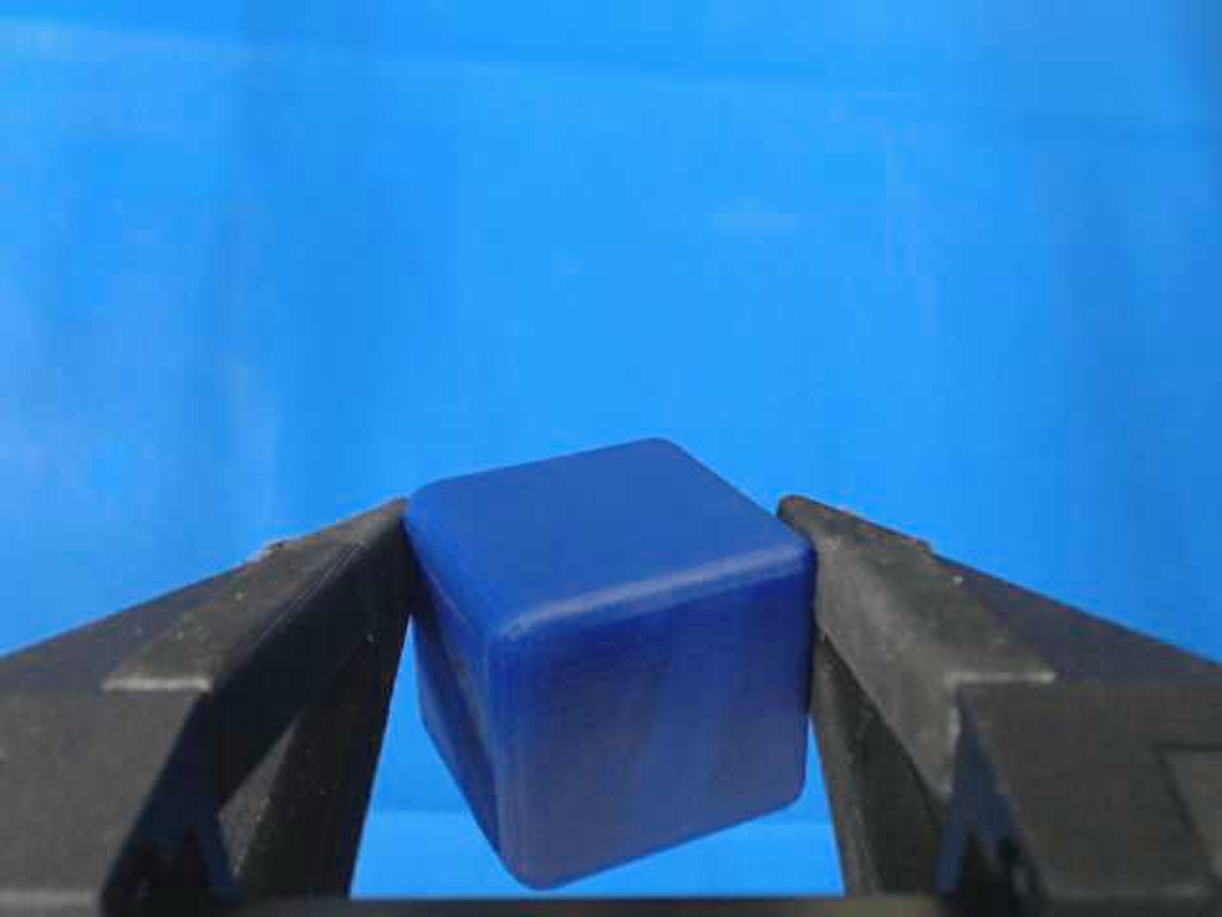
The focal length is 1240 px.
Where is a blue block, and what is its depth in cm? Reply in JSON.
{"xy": [608, 652], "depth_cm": 13.0}
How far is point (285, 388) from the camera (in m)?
0.420
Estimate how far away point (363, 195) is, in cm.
45.3
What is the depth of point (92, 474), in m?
0.401
